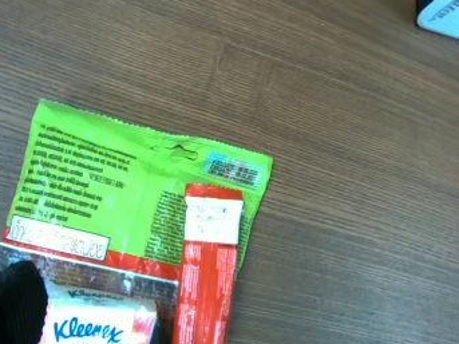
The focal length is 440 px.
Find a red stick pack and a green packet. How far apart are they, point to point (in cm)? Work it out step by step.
Red stick pack: pixel (213, 214), depth ≈ 24.3 cm
Green packet: pixel (97, 212), depth ≈ 22.7 cm
Offset in the image plane ≈ 5.9 cm
Depth offset = 24.3 - 22.7 = 1.6 cm
Distance = sqrt(offset in the image plane^2 + depth offset^2) = sqrt(5.9^2 + 1.6^2) = 6.1 cm
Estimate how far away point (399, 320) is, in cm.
31.2
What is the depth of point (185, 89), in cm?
28.2
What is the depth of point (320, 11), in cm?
33.4
